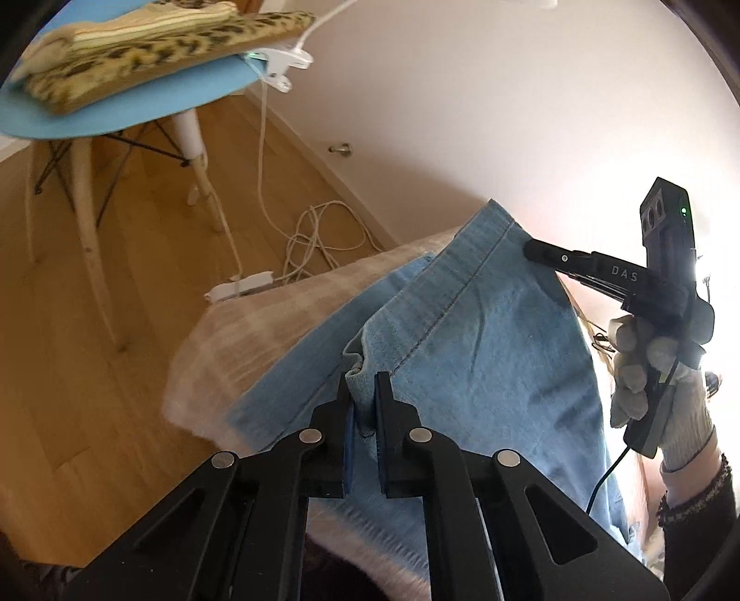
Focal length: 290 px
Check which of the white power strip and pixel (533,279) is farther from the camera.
white power strip

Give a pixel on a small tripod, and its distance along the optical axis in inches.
not in this picture

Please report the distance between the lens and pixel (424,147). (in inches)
24.9

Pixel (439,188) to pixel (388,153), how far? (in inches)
7.2

